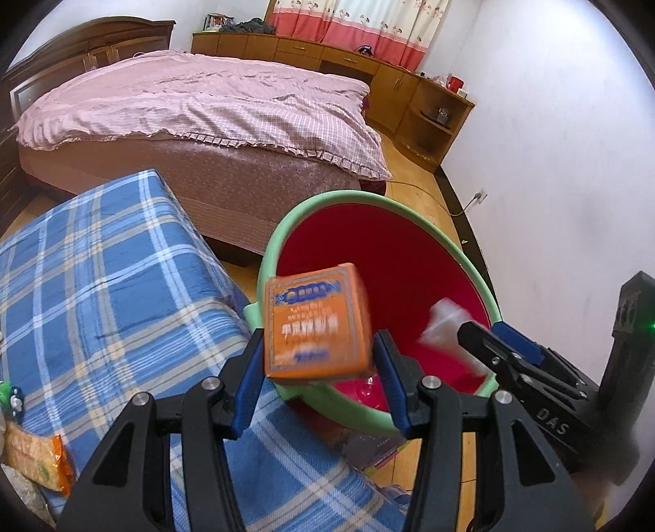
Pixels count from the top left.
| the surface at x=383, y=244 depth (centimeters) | 31 |
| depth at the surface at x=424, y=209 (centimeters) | 156 |
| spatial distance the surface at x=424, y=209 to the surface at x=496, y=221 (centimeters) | 52 |
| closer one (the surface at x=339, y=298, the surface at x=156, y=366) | surface at x=339, y=298 |
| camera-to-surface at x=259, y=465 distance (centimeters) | 12 |
